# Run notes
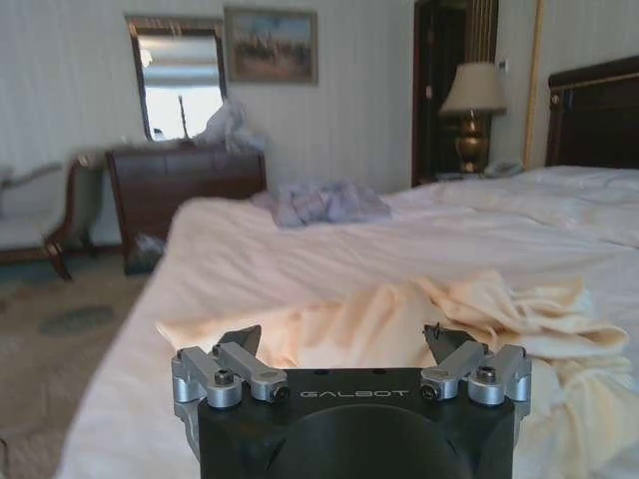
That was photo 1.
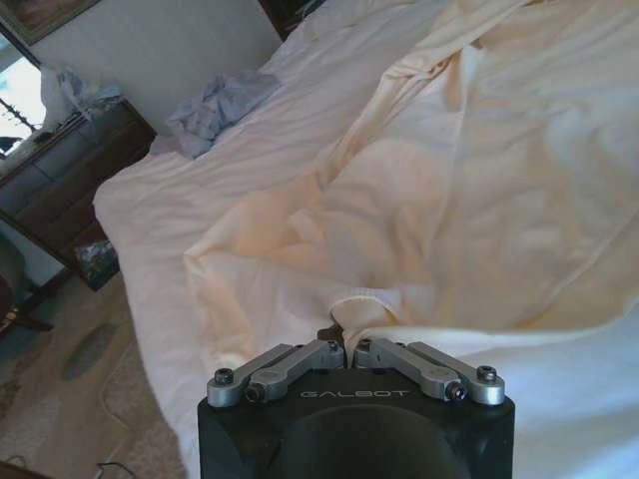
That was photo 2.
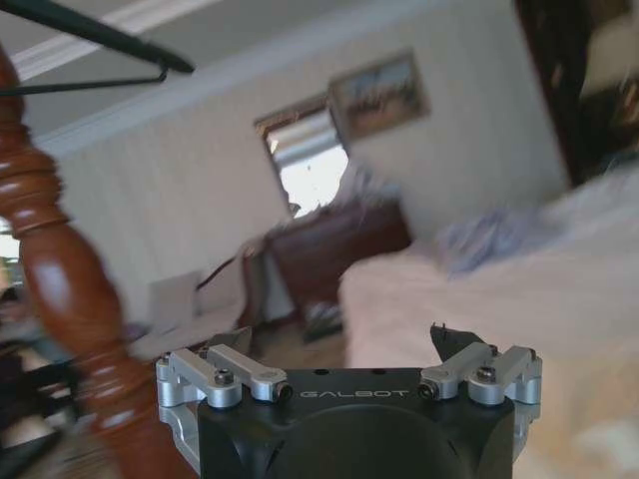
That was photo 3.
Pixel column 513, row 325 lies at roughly 0.7 m from the camera.
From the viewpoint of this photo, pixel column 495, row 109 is 3.5 m away.
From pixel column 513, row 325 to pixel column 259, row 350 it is 2.8 m.
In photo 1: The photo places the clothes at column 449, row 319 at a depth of 0.4 m.
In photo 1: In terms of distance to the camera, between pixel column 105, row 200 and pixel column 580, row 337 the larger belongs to pixel column 105, row 200.
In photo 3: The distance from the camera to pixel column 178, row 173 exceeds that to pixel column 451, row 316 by 2.8 m.
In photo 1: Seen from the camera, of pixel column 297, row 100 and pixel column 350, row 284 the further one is pixel column 297, row 100.
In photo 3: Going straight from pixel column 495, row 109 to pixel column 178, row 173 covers 3.0 m.
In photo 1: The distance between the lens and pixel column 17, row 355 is 1.7 m.
